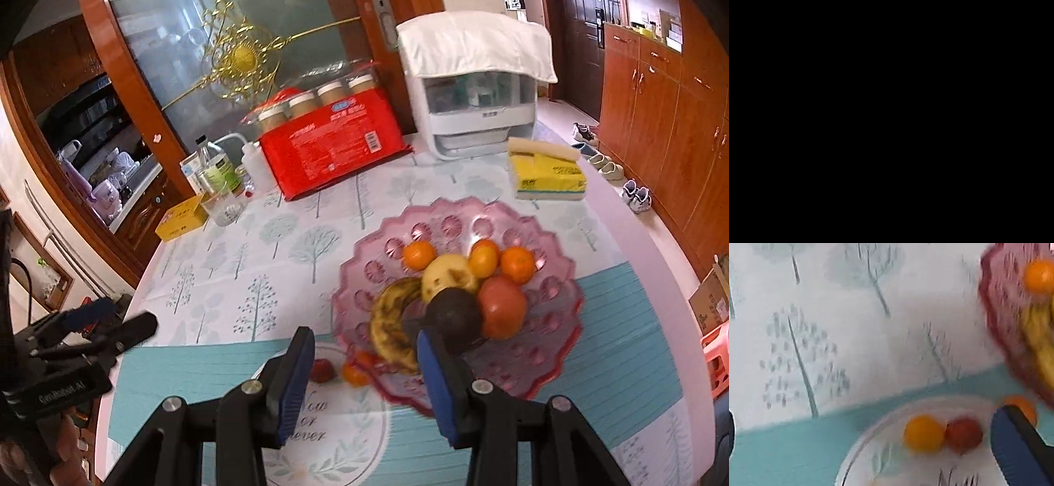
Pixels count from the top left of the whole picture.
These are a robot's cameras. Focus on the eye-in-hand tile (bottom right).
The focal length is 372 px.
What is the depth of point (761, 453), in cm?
30.8
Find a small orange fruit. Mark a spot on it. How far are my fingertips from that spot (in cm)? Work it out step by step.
Where the fingertips would meet: at (856, 407), depth ≈ 13.1 cm
Small orange fruit: at (924, 434), depth ≈ 28.9 cm
Ahead = object depth - fingertip depth = 28.9 - 13.1 = 15.8 cm
Right of the fingertips ≈ 5.5 cm
Down from the fingertips ≈ 6.7 cm
Distance = √(ahead² + right² + down²) = √(15.8² + 5.5² + 6.7²) = 18.0 cm
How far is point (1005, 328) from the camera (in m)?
0.323
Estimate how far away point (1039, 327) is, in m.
0.305
